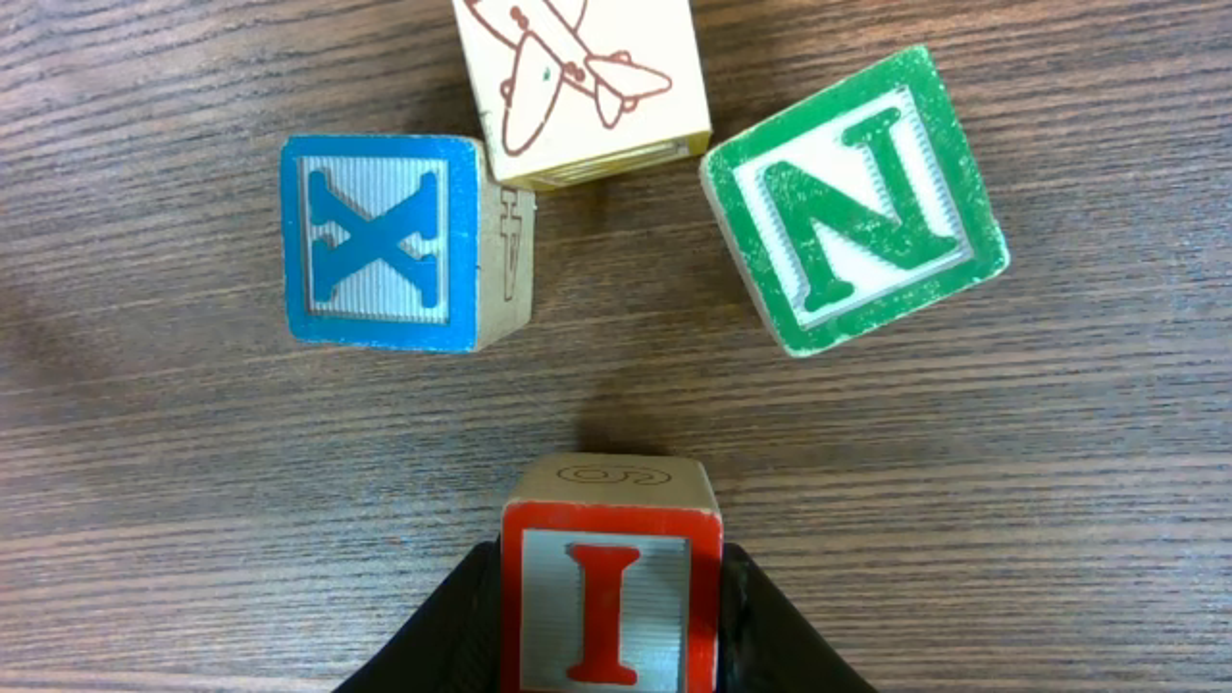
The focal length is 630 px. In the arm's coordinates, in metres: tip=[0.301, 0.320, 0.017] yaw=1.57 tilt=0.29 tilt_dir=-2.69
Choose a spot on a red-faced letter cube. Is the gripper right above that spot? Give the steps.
Red-faced letter cube: at (609, 607)
Going straight down, the gripper lands at: (608, 573)
Gap right in the image ~ 0.002 m
Gap up in the image ~ 0.002 m
Image right, in the arm's axes = (cos(yaw), sin(yaw)) = (cos(1.57), sin(1.57)) = (0.001, 1.000)
Image up, in the arm's axes = (-sin(yaw), cos(yaw)) = (-1.000, 0.001)
Move = gap right * image right + gap up * image up = 0.002 * (0.001, 1.000) + 0.002 * (-1.000, 0.001) = (-0.002, 0.002) m
Goal = tip + move = (0.301, 0.320) + (-0.002, 0.002) = (0.299, 0.322) m
Length of the move = sqrt((-0.002)**2 + 0.002**2) = 0.003 m
Lined up (within 0.02 m)? 0.003 < 0.02, so yes
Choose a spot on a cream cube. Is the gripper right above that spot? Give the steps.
Cream cube: at (576, 89)
Going straight down, the gripper lands at: (608, 573)
Gap right in the image ~ -0.004 m
Gap up in the image ~ 0.069 m
Image right, in the arm's axes = (cos(yaw), sin(yaw)) = (cos(1.57), sin(1.57)) = (0.001, 1.000)
Image up, in the arm's axes = (-sin(yaw), cos(yaw)) = (-1.000, 0.001)
Move = gap right * image right + gap up * image up = -0.004 * (0.001, 1.000) + 0.069 * (-1.000, 0.001) = (-0.069, -0.004) m
Goal = tip + move = (0.301, 0.320) + (-0.069, -0.004) = (0.232, 0.316) m
Length of the move = sqrt((-0.069)**2 + (-0.004)**2) = 0.069 m
Lined up (within 0.02 m)? 0.069 >= 0.02, so no
